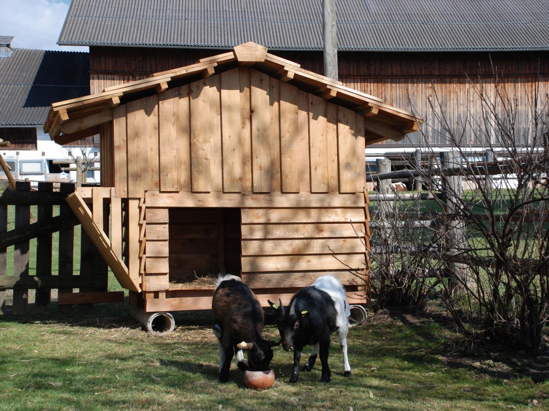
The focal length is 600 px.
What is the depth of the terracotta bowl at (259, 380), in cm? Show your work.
Opposite edges: (243, 380), (275, 379)
Actual size: about 30.6 cm
Apparent size = sqrt((275 - 243)^2 + (380 - 379)^2) = 32 px
Depth = focal length * actual size / apparent size = 600 * 30.6 / 32 = 573.8 cm
